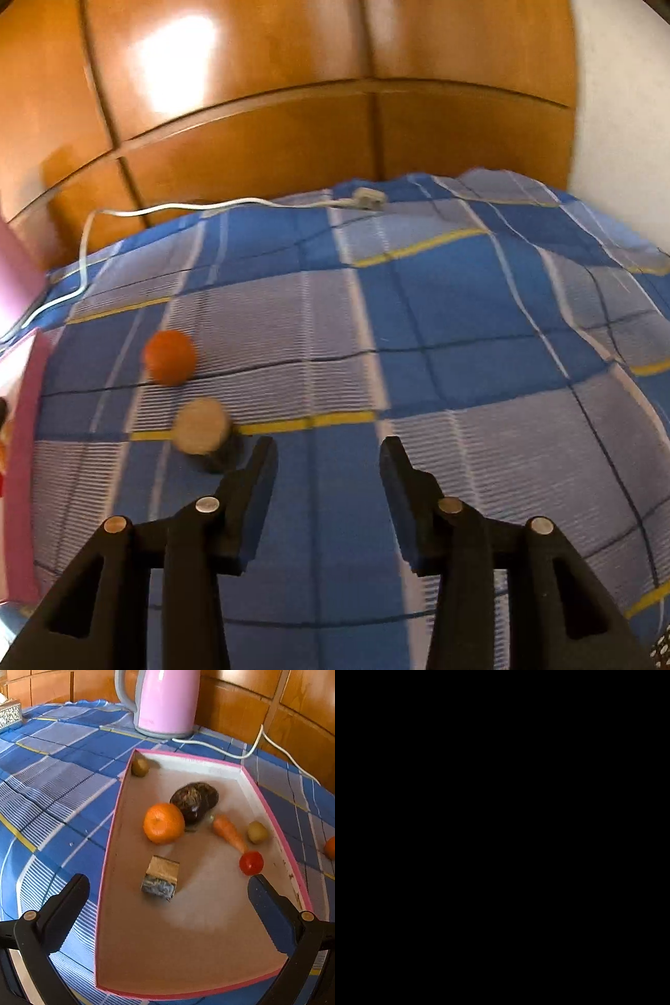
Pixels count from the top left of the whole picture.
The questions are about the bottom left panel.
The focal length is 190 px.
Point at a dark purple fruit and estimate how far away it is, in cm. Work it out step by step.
Position in the image: (194, 798)
Endpoints: (186, 785), (206, 815)
Span in pixels = √((206 − 186)² + (815 − 785)²) = 36 px
True span ≈ 4.2 cm
Depth = focal length × true span ÷ span in pixels = 190 × 4.2 ÷ 36 = 22.2 cm
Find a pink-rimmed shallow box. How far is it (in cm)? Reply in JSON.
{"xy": [120, 801], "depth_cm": 19.7}
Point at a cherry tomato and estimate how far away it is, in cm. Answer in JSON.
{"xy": [251, 862], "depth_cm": 17.2}
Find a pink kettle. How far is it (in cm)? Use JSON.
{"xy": [166, 683], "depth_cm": 31.5}
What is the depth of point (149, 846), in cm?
19.1
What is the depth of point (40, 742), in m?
0.345
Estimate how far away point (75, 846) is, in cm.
17.5
